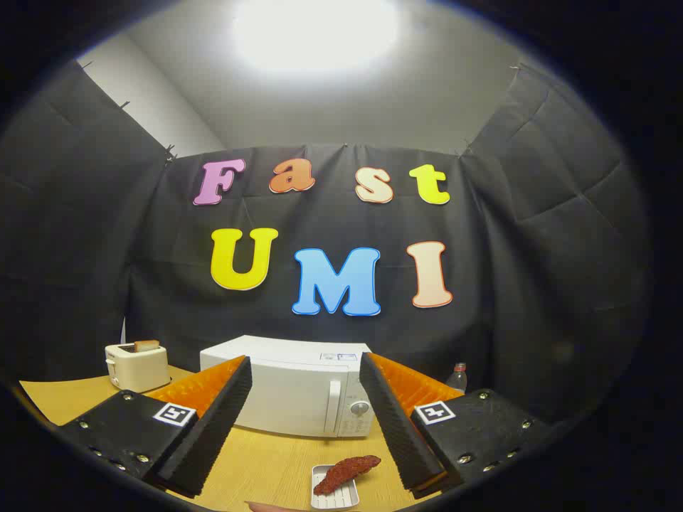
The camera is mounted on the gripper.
In camera coordinates, the white box-shaped microwave located at (290, 391) has a depth of 38.5 cm.
Out of the spot at pixel (411, 280) and the cream toaster located at (137, 366), closest to the camera is the cream toaster located at (137, 366).
The spot at pixel (113, 256) lies at roughly 70.3 cm from the camera.
